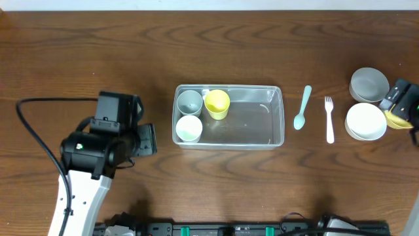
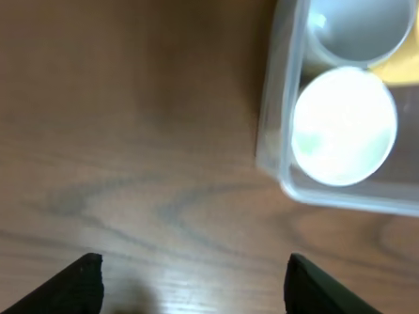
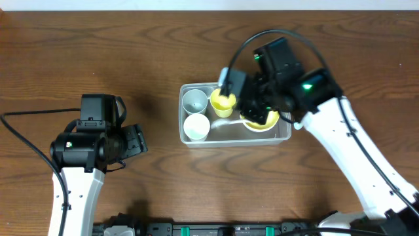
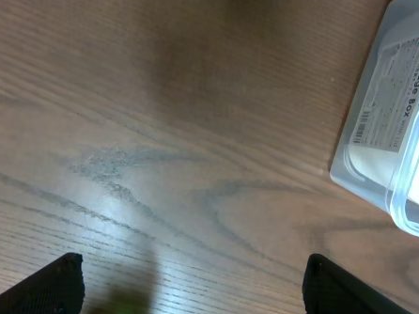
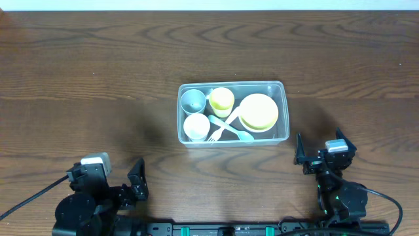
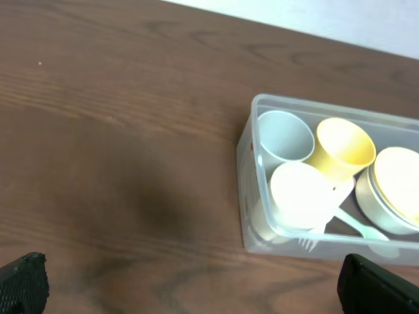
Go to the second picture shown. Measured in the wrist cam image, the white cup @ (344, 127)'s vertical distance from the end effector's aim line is 0.5 centimetres up.
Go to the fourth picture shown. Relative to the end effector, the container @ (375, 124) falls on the right.
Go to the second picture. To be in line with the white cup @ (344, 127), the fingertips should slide 10.0 centimetres right.
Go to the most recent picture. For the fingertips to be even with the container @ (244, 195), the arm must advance 25.1 centimetres.
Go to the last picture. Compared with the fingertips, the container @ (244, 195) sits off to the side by 6.4 centimetres right.
